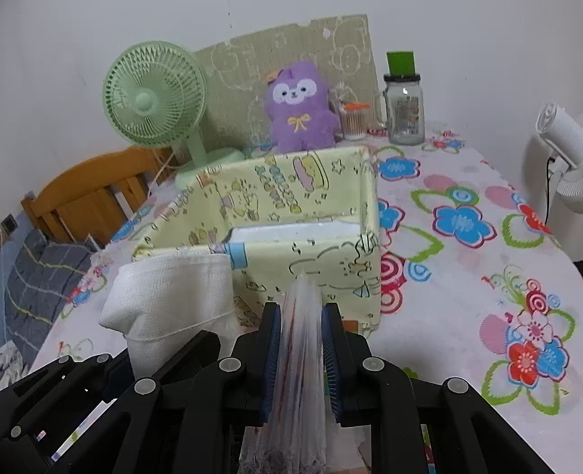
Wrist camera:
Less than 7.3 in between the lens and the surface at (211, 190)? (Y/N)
N

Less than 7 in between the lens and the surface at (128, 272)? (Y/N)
Y

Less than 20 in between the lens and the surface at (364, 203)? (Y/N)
Y

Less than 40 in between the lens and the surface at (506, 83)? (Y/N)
Y

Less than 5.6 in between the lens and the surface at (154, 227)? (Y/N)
N

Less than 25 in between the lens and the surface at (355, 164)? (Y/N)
Y

